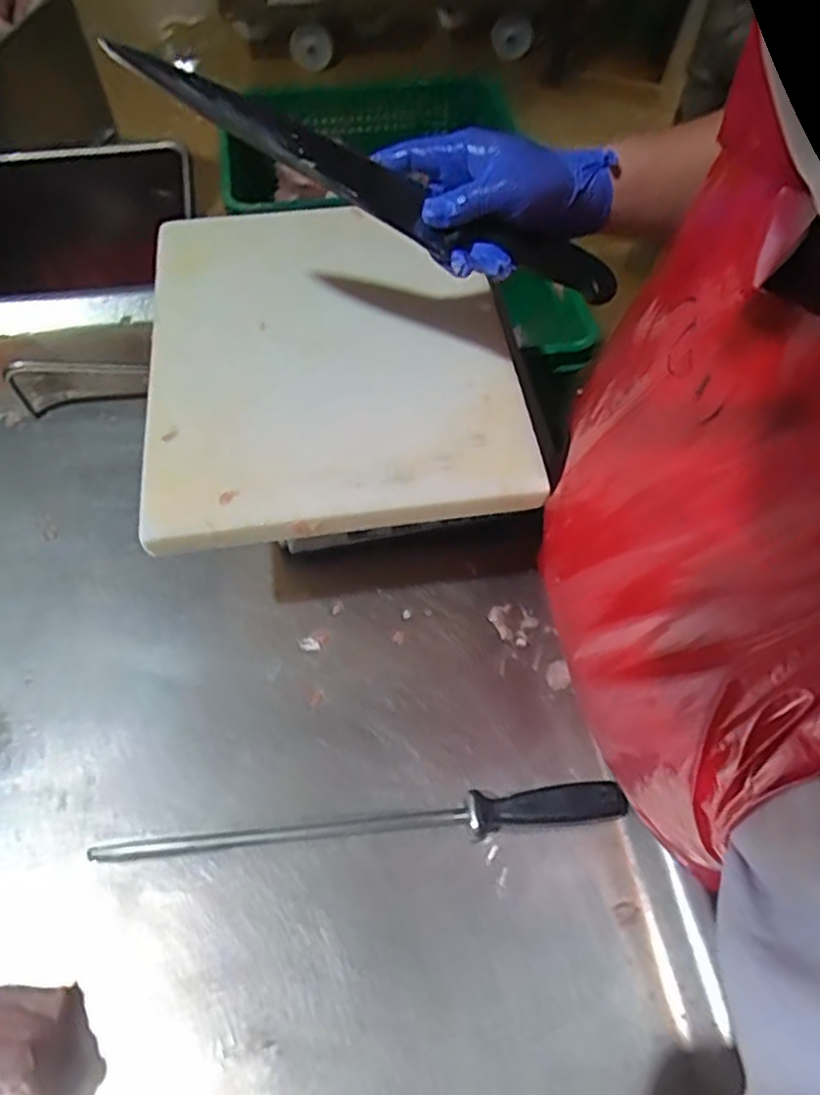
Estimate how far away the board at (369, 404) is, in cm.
60.4
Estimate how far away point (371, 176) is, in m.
0.46
